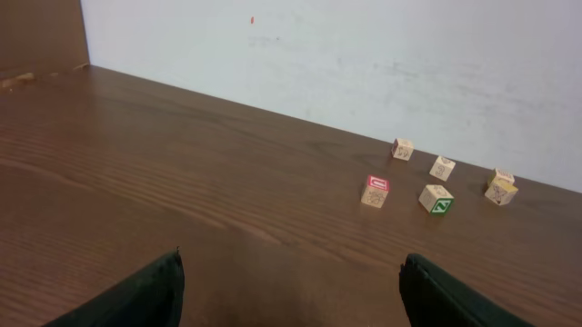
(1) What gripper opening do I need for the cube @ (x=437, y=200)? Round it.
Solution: ~5 centimeters
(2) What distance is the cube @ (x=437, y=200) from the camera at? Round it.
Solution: ~41 centimeters
